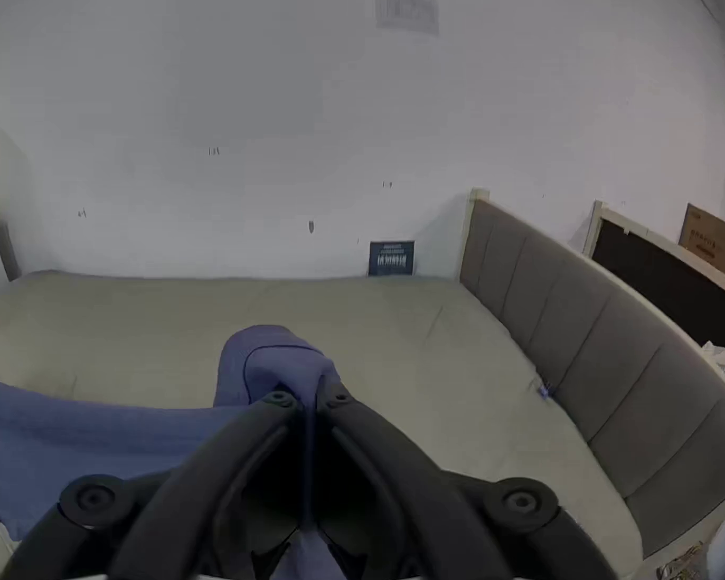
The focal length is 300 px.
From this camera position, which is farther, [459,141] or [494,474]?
[459,141]

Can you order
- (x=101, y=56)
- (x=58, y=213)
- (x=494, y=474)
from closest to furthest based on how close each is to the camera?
(x=494, y=474) → (x=101, y=56) → (x=58, y=213)

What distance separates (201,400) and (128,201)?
2.725 ft

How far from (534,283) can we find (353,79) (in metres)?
0.82

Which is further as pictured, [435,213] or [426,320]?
[435,213]

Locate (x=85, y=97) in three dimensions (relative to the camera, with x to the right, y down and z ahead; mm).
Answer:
(-1001, -685, 606)

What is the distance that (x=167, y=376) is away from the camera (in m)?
0.59

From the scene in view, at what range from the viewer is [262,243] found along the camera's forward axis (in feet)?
3.42

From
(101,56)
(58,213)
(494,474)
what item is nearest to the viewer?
(494,474)

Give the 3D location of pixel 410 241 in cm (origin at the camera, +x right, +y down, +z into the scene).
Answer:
(18.8, -18.4, 114.8)

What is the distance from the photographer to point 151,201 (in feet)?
2.88

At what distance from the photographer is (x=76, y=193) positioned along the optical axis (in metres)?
0.78

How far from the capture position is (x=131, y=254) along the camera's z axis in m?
0.95

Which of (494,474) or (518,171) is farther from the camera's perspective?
(518,171)

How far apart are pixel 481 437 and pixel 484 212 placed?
0.72 meters

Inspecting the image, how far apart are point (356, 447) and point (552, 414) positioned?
684 mm

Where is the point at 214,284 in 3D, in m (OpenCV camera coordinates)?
(-0.532, -0.011, 0.994)

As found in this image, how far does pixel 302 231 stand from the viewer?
1049mm

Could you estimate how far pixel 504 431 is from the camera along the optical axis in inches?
21.49

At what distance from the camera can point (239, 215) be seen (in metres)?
0.97

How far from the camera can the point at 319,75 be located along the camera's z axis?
0.79 m

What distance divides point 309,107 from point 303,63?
0.15 meters

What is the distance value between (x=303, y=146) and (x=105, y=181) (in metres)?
0.79
